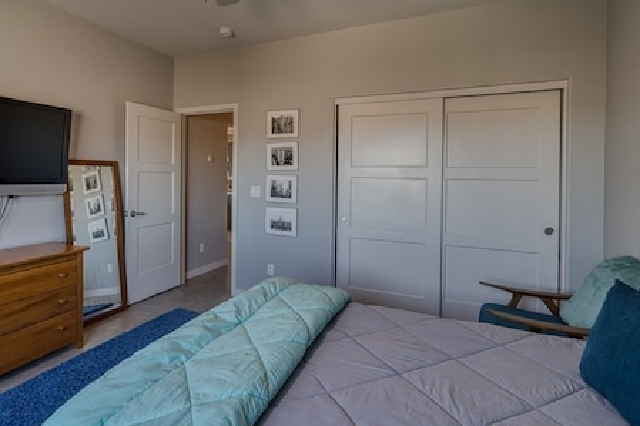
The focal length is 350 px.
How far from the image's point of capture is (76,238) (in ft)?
9.62

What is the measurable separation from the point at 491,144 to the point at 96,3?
3.46m

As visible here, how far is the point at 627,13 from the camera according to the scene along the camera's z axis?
2375 millimetres

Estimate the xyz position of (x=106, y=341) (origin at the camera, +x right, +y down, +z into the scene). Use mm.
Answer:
(-1719, 1014, 2741)

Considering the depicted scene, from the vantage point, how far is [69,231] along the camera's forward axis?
2840mm

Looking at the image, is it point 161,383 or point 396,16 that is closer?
point 161,383

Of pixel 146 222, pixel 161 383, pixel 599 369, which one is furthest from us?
pixel 146 222

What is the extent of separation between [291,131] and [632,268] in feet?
8.70

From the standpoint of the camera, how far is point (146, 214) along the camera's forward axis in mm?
3597

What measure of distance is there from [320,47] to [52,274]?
300 centimetres

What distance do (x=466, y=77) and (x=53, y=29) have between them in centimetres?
350

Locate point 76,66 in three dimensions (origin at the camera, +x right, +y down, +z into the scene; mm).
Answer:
(-2192, -1319, 2805)

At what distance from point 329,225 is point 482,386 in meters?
2.27

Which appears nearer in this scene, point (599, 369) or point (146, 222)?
point (599, 369)

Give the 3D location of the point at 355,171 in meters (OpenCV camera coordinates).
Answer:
(0.32, -0.42, 3.43)

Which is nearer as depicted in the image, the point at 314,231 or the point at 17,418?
the point at 17,418

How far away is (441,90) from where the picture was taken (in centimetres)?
308

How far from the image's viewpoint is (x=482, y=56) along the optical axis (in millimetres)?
2960

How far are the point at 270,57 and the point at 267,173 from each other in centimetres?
122

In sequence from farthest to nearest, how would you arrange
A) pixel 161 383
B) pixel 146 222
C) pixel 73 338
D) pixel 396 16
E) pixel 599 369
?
pixel 146 222
pixel 396 16
pixel 73 338
pixel 599 369
pixel 161 383

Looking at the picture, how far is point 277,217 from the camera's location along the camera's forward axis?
12.1 feet

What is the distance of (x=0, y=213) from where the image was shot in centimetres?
237

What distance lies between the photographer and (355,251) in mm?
3507
